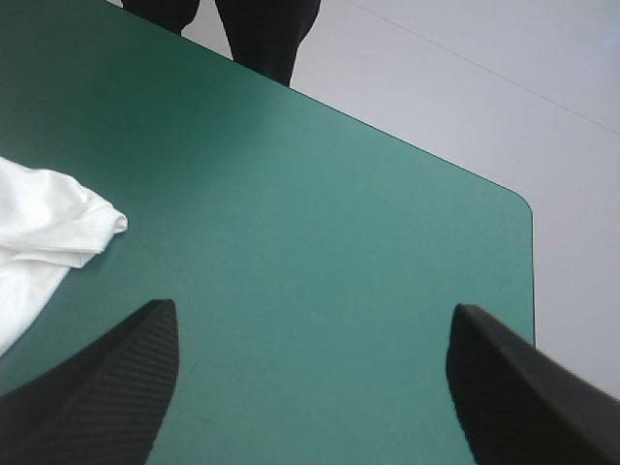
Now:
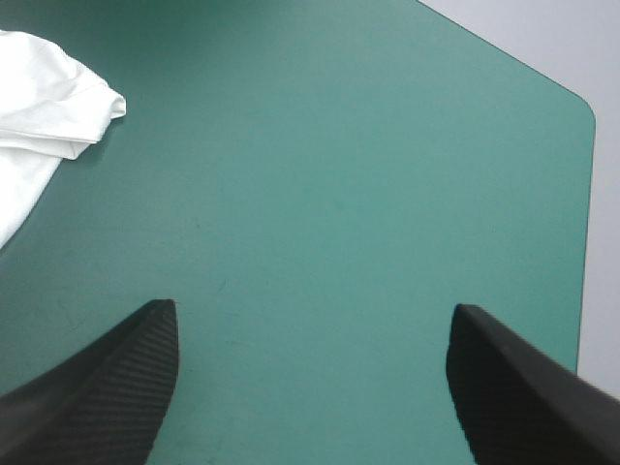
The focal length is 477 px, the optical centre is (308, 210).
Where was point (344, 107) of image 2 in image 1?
[309, 211]
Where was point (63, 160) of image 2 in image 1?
[71, 269]
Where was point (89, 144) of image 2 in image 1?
[95, 254]
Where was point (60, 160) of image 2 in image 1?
[69, 269]
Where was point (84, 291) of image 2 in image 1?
hidden
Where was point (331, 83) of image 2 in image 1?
[298, 193]
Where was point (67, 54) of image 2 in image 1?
[80, 184]
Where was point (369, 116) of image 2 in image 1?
[332, 218]
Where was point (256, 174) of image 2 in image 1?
[235, 271]
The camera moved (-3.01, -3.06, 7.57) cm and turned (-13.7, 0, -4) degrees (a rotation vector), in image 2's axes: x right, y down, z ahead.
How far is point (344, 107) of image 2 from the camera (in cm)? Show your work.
In image 1: (309, 211)
Lens distortion: small
Corrected for the turn = (309, 211) rotated by (13.7, 0, 4) degrees = (313, 95)
Parallax in x = 313 − 344 = -31 px
Pixels from centre = 313 − 308 = 5 px
Depth = (focal length × move right − pixels from centre × move ahead) ÷ parallax = (477 × (-3.01) − 5 × 7.57) ÷ (-31) = (-1435.77 − 37.85) ÷ (-31) = -1473.62 ÷ (-31) = 47.5 cm
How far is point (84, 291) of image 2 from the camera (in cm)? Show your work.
In image 1: hidden, so can't triangulate
Depth ≈ 35.3 cm
